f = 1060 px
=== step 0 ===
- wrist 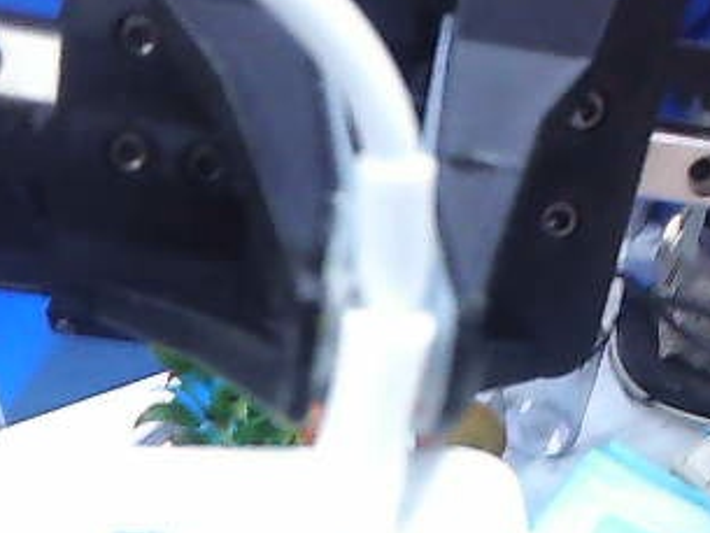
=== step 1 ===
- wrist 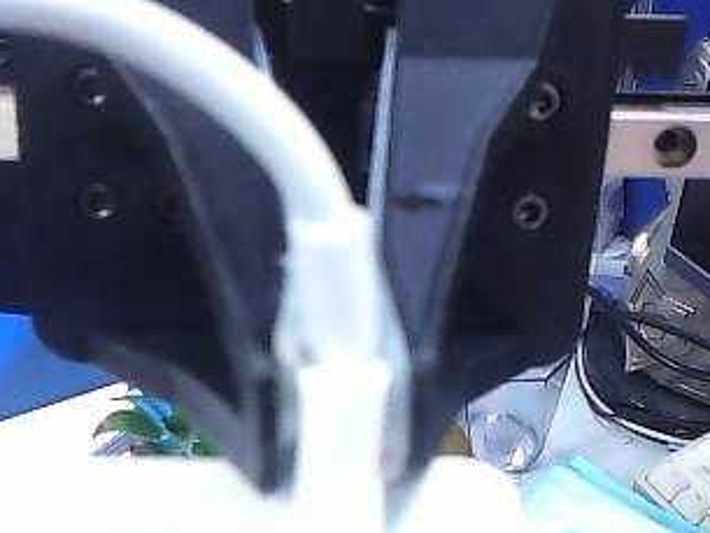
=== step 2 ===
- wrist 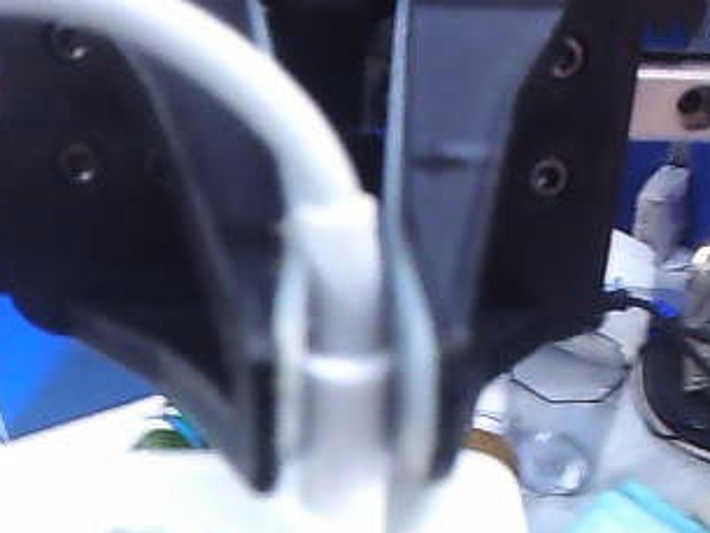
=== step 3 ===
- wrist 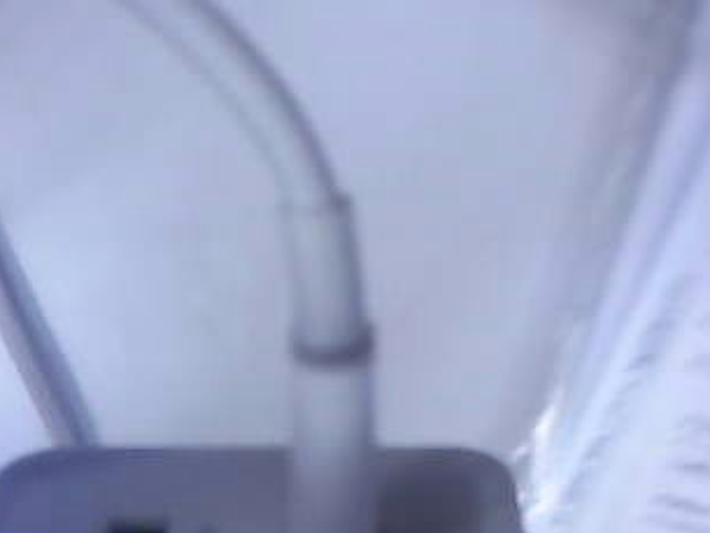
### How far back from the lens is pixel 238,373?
9.6 inches.

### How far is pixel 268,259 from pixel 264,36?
1.9 inches.

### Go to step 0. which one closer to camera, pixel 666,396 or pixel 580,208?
Pixel 580,208.

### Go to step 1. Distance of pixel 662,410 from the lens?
30.5 inches.

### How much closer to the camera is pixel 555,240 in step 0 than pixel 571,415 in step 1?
26.0 inches.

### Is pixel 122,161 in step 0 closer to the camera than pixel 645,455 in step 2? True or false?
True.

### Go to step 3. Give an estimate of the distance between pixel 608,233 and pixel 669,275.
0.6 inches.

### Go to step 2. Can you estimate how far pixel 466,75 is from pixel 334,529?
2.0 inches.

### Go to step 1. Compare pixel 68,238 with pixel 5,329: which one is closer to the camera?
Pixel 68,238.

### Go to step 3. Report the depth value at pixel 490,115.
8.9 inches.

